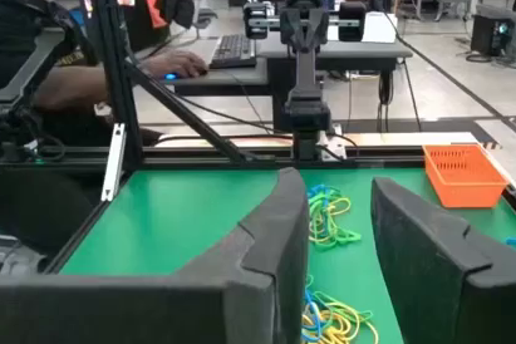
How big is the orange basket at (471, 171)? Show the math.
Actual size ~ 12.7 cm
Edges: (428, 176), (502, 176)
Apparent size = 502 - 428 = 74 px
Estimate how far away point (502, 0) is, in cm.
482.9
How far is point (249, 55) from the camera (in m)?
1.325
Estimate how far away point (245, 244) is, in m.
0.067
